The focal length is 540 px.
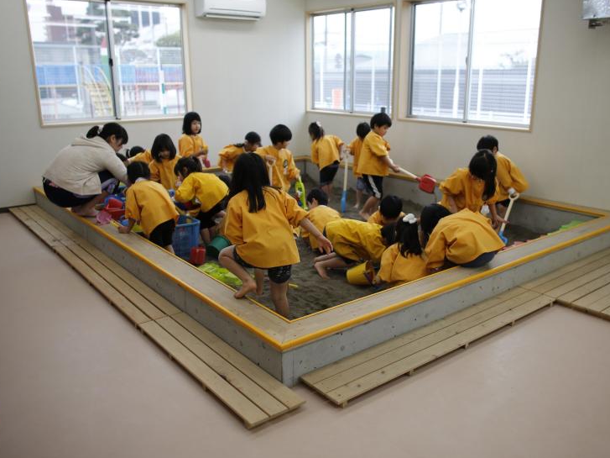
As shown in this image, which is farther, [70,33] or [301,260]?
[70,33]

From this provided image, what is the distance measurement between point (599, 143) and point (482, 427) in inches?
160

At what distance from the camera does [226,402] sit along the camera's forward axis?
2.57 m

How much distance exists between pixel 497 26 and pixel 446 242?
3820 millimetres

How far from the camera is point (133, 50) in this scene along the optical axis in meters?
7.50

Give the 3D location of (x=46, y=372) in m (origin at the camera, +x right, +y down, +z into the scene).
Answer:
(-1.41, 0.78, 2.95)

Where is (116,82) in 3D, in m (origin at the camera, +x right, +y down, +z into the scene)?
(-2.54, -1.97, 7.36)

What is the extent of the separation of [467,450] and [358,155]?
4.66m

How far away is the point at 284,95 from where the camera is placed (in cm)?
888

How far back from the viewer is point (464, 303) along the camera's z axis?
357 centimetres

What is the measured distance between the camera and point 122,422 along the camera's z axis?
251cm

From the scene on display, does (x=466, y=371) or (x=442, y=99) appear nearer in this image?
(x=466, y=371)

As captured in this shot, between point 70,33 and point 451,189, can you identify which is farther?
point 70,33

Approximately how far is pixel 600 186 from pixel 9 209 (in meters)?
6.76

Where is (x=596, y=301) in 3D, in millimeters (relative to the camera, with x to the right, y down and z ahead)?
(2058, 510, 3704)

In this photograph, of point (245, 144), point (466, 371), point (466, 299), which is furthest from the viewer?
point (245, 144)

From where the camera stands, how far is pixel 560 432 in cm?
238

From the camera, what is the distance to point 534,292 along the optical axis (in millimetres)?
3868

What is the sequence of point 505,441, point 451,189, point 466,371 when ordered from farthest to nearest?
point 451,189 → point 466,371 → point 505,441

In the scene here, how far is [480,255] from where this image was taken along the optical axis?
11.7ft

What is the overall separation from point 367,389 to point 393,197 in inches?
87.0

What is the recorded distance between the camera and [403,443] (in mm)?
2326

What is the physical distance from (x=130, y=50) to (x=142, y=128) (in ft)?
3.45
